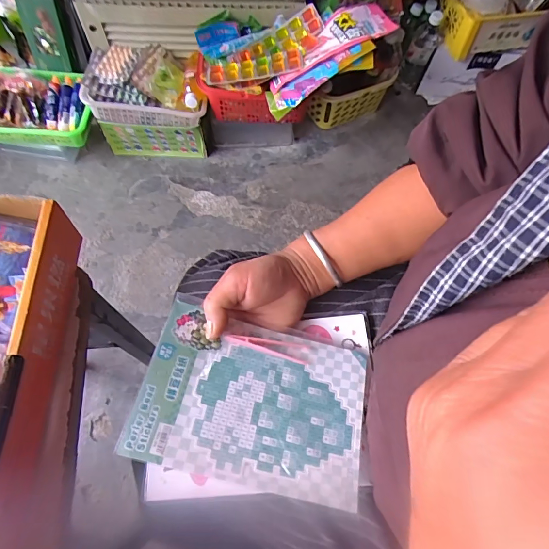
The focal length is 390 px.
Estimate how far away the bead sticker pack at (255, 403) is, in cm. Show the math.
Endpoints: (142, 381), (361, 444)
Physical size ≈ 18.6 cm
Apparent size = √((361 − 142)² + (444 − 381)²) = 228 px
Distance from the camera = focal length × physical size ÷ apparent size = 390 × 18.6 ÷ 228 = 31.8 cm
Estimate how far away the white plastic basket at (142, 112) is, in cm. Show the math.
Endpoints: (84, 73), (197, 125)
Physical size ≈ 30.1 cm
Apparent size = √((197 − 84)² + (125 − 73)²) = 124 px
Distance from the camera = focal length × physical size ÷ apparent size = 390 × 30.1 ÷ 124 = 94.7 cm
